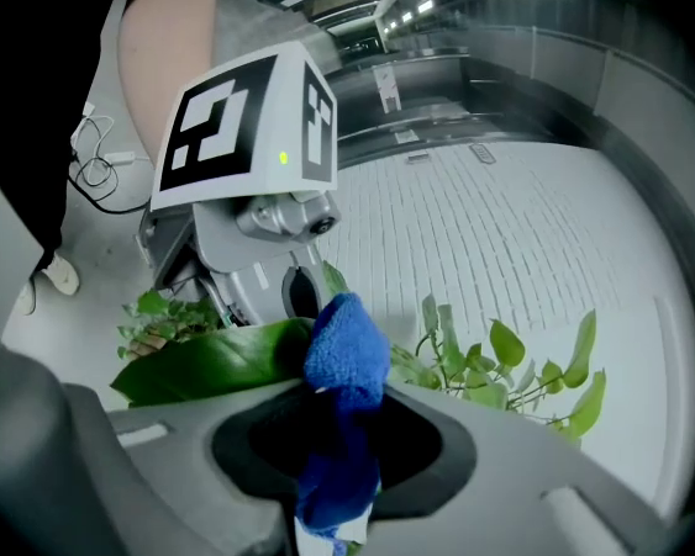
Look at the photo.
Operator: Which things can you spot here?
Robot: A grey gripper, a blue cloth, green leaves, a white block with black markers, cables and a light-coloured shoe.
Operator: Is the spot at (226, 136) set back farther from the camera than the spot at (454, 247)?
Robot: nope
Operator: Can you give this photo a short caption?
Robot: Robot gripper holding cloth near a leaf
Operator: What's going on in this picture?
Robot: A gripper in the foreground holds a bunched blue cloth beside a large green leaf. Behind it is another grey robotic part carrying a white block with black square markers, with leafy plants around it. A person's shoe and some cables are visible on the floor to the left.
